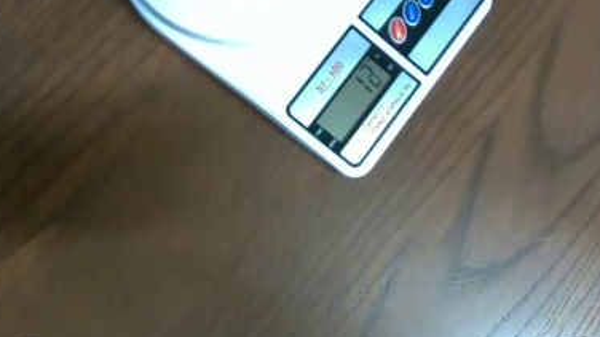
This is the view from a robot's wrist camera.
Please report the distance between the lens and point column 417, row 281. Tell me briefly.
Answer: 0.315 m, roughly.
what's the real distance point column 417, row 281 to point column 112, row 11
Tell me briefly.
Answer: About 0.254 m apart.
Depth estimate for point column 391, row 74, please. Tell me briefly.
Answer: I'd estimate 0.316 m.
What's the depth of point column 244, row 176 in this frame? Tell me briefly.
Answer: I'd say 0.321 m.
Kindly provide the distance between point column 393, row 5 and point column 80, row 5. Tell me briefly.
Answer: The distance is about 0.194 m.
